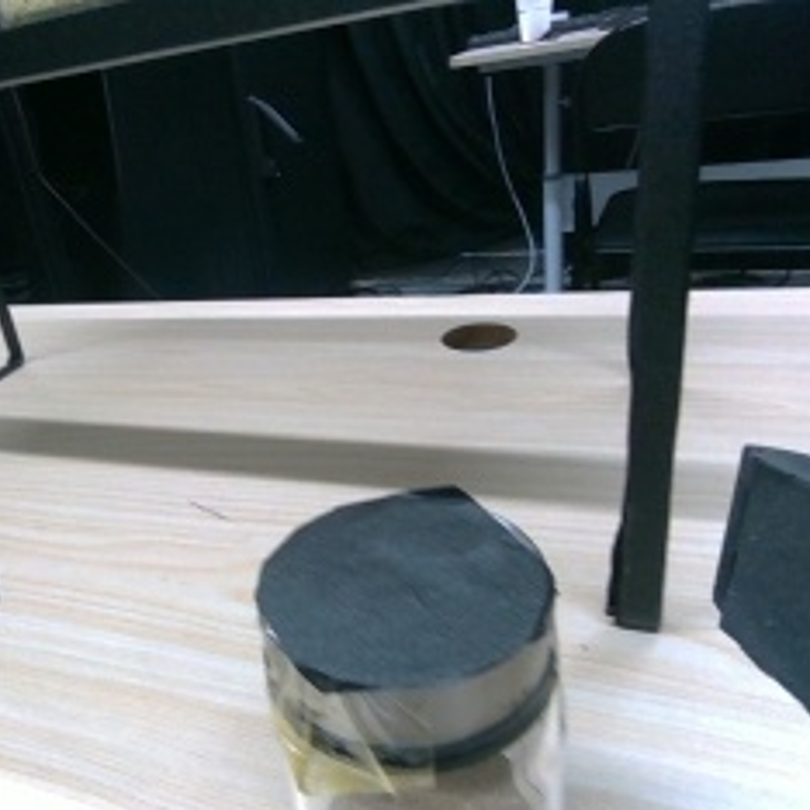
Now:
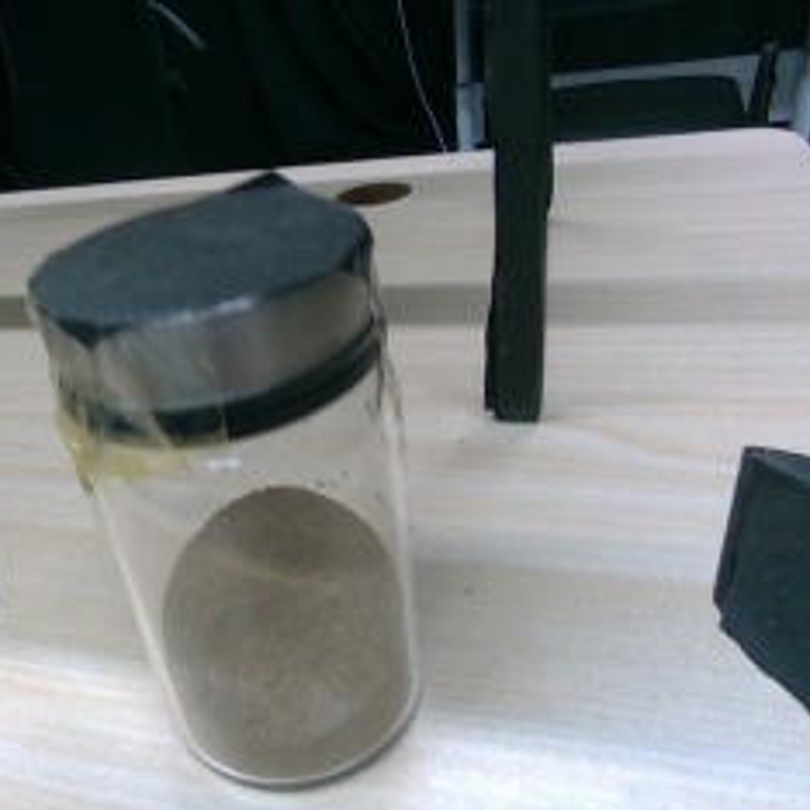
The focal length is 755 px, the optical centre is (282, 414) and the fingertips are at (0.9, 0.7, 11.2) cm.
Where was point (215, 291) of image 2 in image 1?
[435, 659]
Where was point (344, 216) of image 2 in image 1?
[527, 555]
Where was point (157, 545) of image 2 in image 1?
out of view
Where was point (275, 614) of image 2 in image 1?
out of view
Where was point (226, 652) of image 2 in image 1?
out of view
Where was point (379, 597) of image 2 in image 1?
out of view
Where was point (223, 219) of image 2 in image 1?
[418, 540]
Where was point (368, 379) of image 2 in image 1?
[545, 713]
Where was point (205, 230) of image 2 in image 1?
[406, 555]
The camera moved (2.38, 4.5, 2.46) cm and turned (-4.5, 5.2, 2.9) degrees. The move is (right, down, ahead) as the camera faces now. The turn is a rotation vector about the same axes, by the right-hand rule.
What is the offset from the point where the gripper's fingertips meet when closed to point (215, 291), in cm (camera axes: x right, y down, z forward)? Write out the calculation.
Same point in image 1: (435, 659)
Lens distortion: small
With the camera's turn undone = (435, 659) rotated by (4.5, -5.2, -2.9) degrees = (373, 586)
Shift in y = 586 - 291 = 295 px
Pixels from centre = 586 - 414 = 172 px
Depth = (focal length · move down - pixels from centre · move ahead) / shift = (755 · 4.5 - 172 · 2.46) / 295 = (3397.5 - 423.12) / 295 = 2974.38 / 295 = 10.1 cm
Right of the camera = (x - centre x) · depth / focal length = (215 - 282) · 10.1 / 755 = -0.9 cm
Down from the camera = (y - centre y) · depth / focal length = (291 - 414) · 10.1 / 755 = -1.6 cm
From the fingertips = (right, down, depth) - fingertips = (-0.9, -1.6, 10.1) - (0.9, 0.7, 11.2) = (-1.8, -2.3, -1.1) cm
Would the fingertips close on that exact spot? no
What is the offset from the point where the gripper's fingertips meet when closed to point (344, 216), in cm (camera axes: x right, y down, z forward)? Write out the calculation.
Same point in image 1: (527, 555)
Lens distortion: small
With the camera's turn undone = (527, 555) rotated by (4.5, -5.2, -2.9) degrees = (456, 481)
Shift in y = 481 - 216 = 265 px
Pixels from centre = 481 - 414 = 67 px
Depth = (focal length · move down - pixels from centre · move ahead) / shift = (755 · 4.5 - 67 · 2.46) / 265 = (3397.5 - 164.82) / 265 = 3232.68 / 265 = 12.2 cm
Right of the camera = (x - centre x) · depth / focal length = (344 - 282) · 12.2 / 755 = 1.0 cm
Down from the camera = (y - centre y) · depth / focal length = (216 - 414) · 12.2 / 755 = -3.2 cm
From the fingertips = (right, down, depth) - fingertips = (1.0, -3.2, 12.2) - (0.9, 0.7, 11.2) = (0.1, -3.9, 1.0) cm
Would the fingertips close on that exact spot? no
